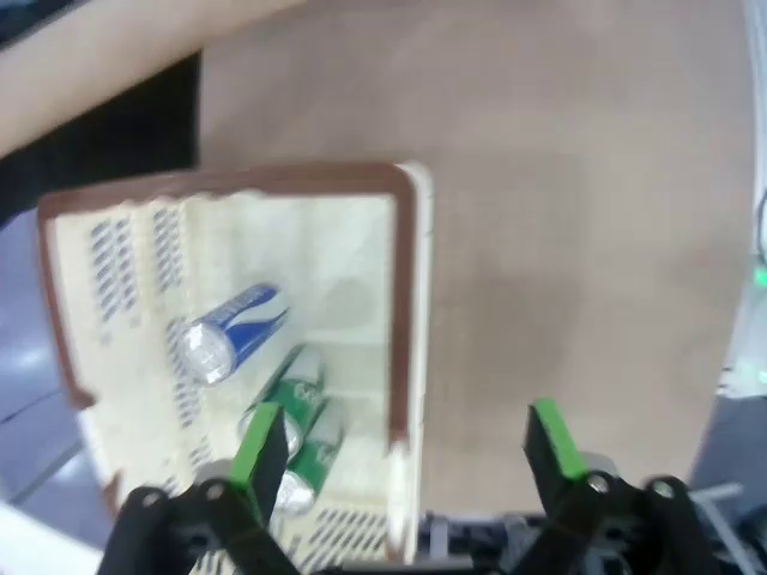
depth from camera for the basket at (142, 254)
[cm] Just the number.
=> 33.6
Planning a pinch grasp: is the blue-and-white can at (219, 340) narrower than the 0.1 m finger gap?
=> Yes
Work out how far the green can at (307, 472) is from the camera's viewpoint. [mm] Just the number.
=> 344
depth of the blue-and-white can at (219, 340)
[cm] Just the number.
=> 30.7
